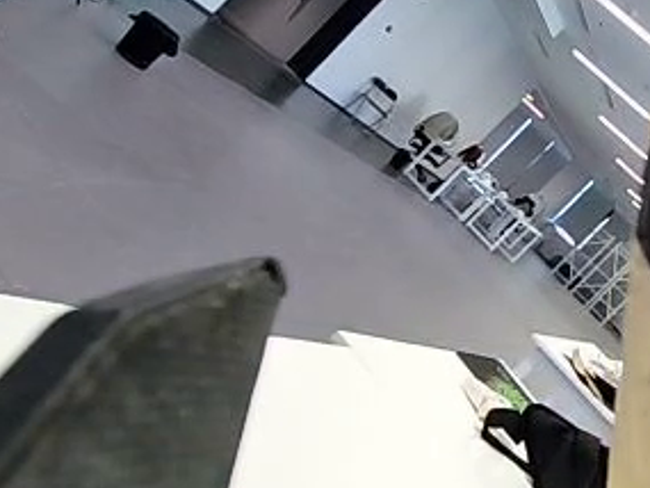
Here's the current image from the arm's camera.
How far into the scene is pixel column 51, row 334, counting from the camera, in mm?
~71 mm.

I'm checking: pixel column 108, row 432 further than 33 mm from the camera? Return a boolean.
True

What is the depth value of pixel column 158, row 482, in mm?
~72 mm.

Pick the nearer of pixel column 39, row 393 and pixel column 261, row 352.
Pixel column 39, row 393.

